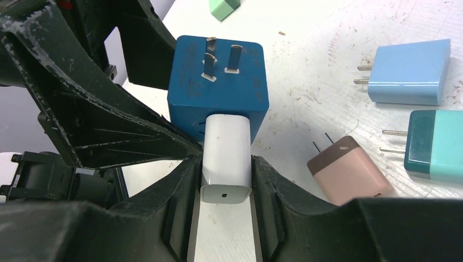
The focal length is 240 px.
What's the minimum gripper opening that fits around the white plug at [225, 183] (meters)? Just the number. 0.025
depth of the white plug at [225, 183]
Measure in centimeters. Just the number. 11.7
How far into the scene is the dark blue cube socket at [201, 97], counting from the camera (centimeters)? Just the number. 13.6
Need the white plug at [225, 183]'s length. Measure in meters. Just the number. 0.050
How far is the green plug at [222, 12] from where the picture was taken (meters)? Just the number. 0.382
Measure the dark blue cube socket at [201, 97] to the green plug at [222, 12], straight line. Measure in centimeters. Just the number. 30.0
